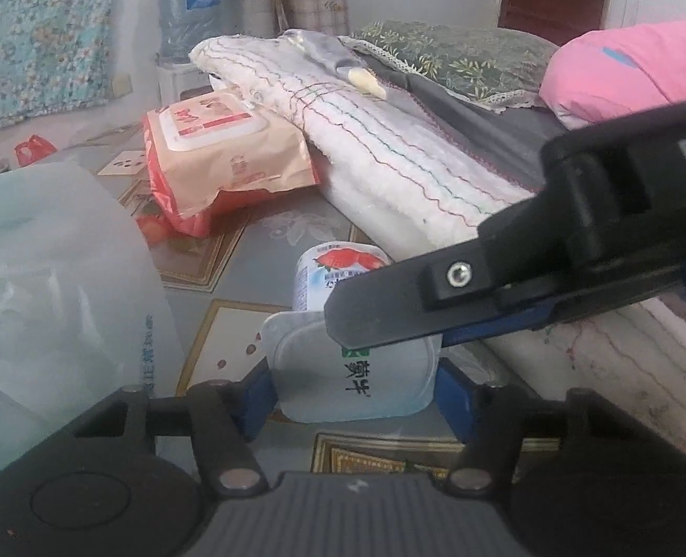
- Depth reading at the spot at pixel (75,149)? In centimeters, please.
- Measured from the camera, the spot at pixel (75,149) is 38.4 cm away.
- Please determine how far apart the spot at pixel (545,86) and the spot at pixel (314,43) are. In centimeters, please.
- A string stretched from the spot at pixel (545,86) to the spot at pixel (314,43) would measure 29.6 cm.
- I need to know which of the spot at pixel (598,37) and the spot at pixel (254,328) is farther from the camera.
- Between the spot at pixel (598,37) and the spot at pixel (254,328), the one lying at greater depth is the spot at pixel (598,37).
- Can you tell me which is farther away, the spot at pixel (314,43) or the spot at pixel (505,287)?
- Of the spot at pixel (314,43) and the spot at pixel (505,287), the one sitting further away is the spot at pixel (314,43).
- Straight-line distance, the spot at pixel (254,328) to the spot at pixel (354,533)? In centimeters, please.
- Between the spot at pixel (254,328) and the spot at pixel (354,533), the distance is 16.2 cm.
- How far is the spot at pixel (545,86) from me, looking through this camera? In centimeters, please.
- The camera is separated from the spot at pixel (545,86) by 40.2 cm.
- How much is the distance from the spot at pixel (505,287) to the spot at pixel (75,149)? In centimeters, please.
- The spot at pixel (75,149) lies at a distance from the spot at pixel (505,287) of about 50.4 cm.
